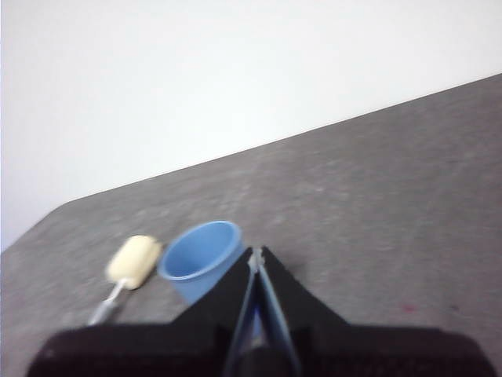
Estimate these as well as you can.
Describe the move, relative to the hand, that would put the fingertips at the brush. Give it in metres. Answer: 0.186 left, 0.226 down, 0.327 forward
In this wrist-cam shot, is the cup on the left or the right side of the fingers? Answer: left
